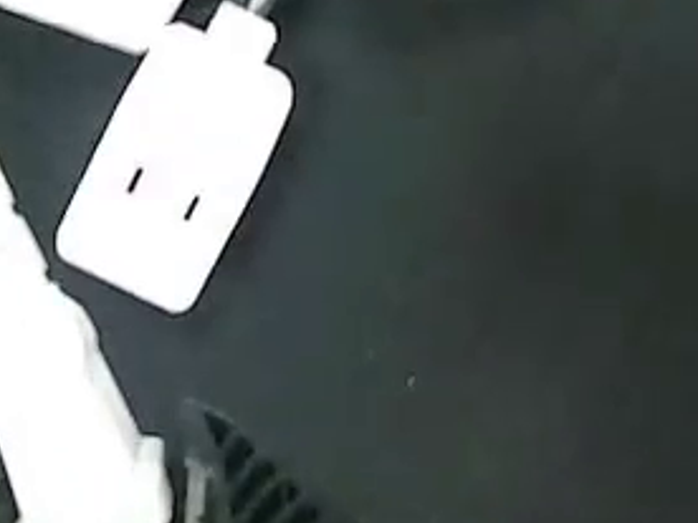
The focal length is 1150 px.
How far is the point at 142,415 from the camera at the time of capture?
0.810ft

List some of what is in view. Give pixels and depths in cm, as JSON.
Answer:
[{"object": "outlet socket", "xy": [175, 165], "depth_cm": 21.1}]

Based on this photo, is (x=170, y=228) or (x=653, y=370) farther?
(x=653, y=370)

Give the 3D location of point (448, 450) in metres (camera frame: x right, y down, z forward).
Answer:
(0.022, 0.043, 0.265)

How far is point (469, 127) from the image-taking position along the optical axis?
244mm

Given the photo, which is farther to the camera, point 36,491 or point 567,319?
point 567,319

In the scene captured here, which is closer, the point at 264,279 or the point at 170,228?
the point at 170,228

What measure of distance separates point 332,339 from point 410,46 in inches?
2.51

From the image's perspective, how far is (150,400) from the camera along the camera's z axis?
0.246 m

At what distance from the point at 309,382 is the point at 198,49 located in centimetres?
8.1

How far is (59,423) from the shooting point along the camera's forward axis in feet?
0.394

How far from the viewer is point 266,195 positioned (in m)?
0.239

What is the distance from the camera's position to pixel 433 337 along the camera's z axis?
0.841ft

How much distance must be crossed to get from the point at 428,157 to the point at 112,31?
0.073 m

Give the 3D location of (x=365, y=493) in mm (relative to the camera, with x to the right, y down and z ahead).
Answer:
(4, 53, 264)

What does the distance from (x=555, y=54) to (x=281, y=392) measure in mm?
90

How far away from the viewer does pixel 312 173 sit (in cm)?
24.0

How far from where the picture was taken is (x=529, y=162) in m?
0.250
